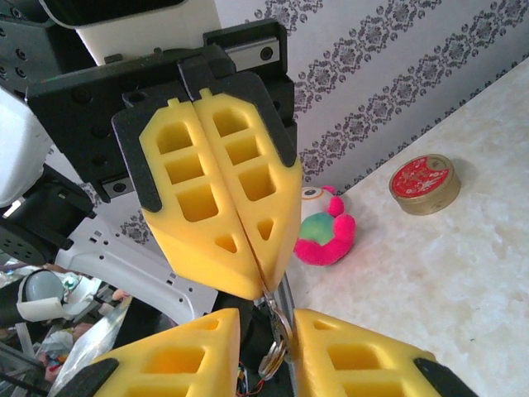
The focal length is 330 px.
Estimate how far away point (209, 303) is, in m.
0.427
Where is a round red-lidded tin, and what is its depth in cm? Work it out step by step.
Position in the image: (426, 184)
Edges: (396, 199), (453, 171)
Size in the image = √((453 − 396)² + (199 − 171)²) = 64 px
Real size ≈ 9.1 cm
Depth = focal length × real size / size in the image = 330 × 9.1 / 64 = 46.9 cm
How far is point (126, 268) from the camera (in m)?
0.392
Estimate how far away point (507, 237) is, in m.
0.396
